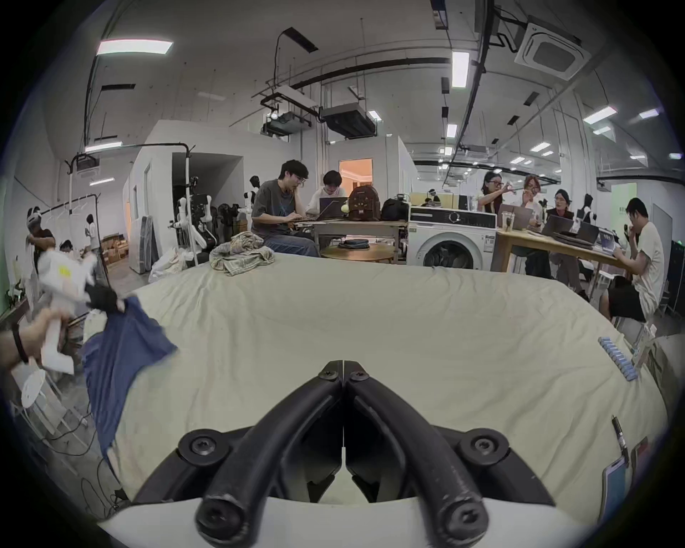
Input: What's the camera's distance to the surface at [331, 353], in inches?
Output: 14.8
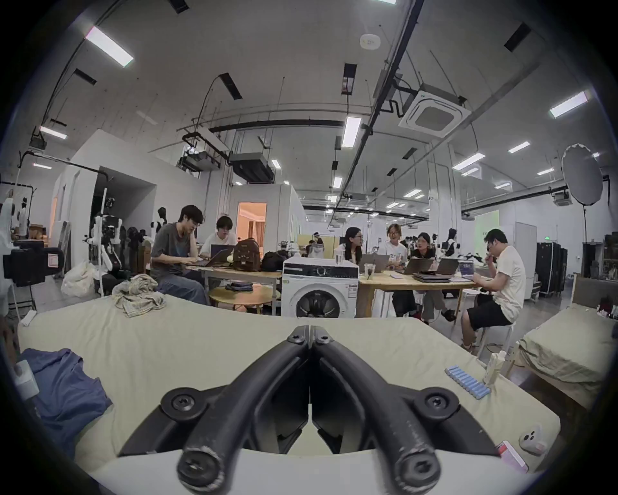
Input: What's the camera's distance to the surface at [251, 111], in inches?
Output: 174.4
